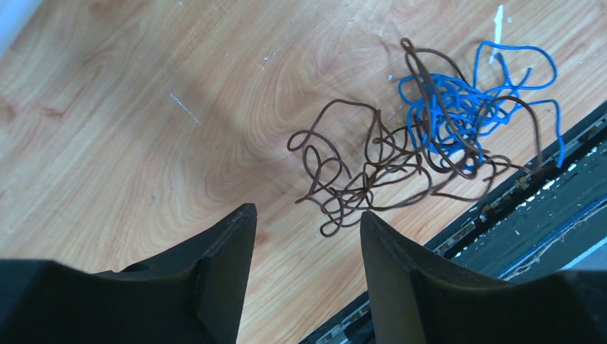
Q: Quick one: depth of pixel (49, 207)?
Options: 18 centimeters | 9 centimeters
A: 18 centimeters
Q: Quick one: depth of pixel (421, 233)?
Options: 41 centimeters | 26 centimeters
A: 26 centimeters
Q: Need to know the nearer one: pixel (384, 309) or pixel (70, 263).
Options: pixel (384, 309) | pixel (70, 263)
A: pixel (384, 309)
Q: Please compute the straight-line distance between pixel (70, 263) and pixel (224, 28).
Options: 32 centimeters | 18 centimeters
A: 18 centimeters
